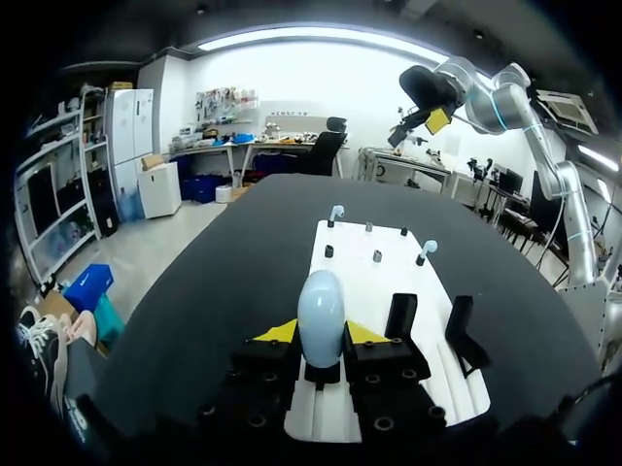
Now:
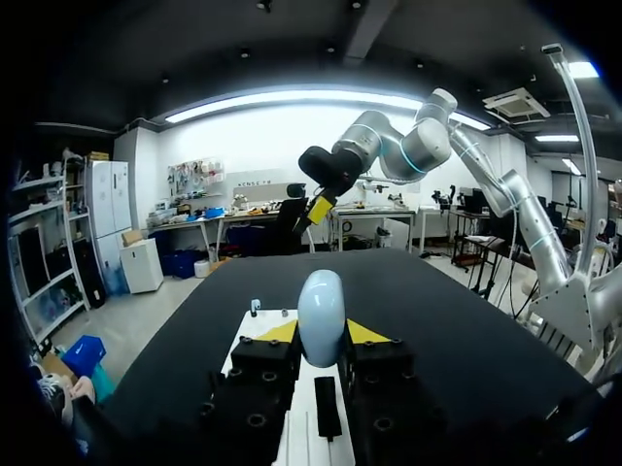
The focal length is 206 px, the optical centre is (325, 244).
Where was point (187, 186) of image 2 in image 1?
[216, 112]
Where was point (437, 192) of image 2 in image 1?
[474, 161]
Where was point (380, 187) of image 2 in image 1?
[420, 140]
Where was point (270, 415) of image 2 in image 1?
on the gripper
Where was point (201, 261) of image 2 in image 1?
[224, 186]
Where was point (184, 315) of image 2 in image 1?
[228, 222]
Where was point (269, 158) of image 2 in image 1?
[308, 91]
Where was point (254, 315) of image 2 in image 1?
[330, 225]
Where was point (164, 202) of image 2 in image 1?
[190, 127]
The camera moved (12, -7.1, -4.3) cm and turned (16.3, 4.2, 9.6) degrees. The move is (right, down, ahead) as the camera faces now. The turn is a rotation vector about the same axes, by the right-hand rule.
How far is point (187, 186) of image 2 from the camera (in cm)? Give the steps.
Same point in image 1: (216, 112)
Lens distortion: too large to triangulate
Depth by eye ~ 278.0 cm
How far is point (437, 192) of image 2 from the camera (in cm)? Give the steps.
Same point in image 1: (474, 161)
Lens distortion: too large to triangulate
Depth by eye ~ 274.2 cm
